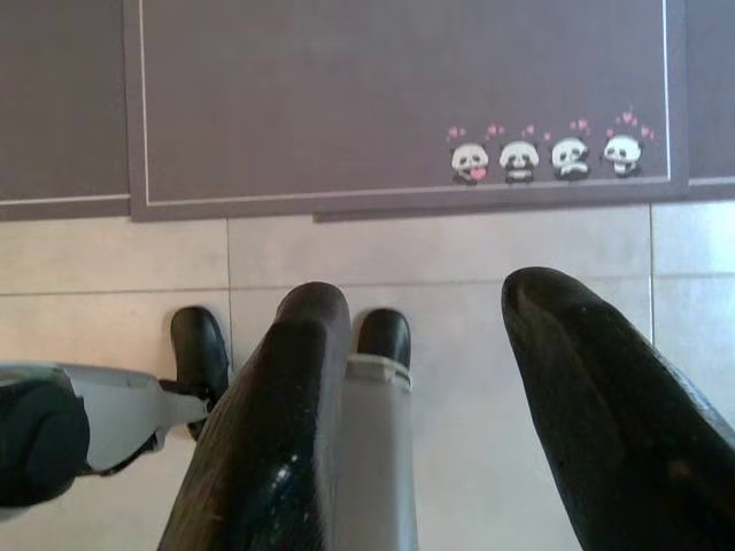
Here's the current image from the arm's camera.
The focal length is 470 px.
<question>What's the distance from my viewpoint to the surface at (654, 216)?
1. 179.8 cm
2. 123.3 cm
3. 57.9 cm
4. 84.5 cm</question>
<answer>3</answer>
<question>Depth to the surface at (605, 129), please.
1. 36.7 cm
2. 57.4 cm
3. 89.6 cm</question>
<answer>2</answer>
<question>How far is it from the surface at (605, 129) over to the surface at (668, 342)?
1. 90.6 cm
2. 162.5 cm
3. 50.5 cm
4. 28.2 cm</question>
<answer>4</answer>
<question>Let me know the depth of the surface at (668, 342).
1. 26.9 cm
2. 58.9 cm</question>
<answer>2</answer>
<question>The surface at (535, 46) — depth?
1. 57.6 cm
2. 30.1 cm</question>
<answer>1</answer>
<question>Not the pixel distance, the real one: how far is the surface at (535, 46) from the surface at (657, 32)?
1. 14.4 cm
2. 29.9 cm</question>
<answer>1</answer>
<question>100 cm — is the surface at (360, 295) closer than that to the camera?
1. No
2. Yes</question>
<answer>2</answer>
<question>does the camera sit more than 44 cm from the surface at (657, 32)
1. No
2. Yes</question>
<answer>2</answer>
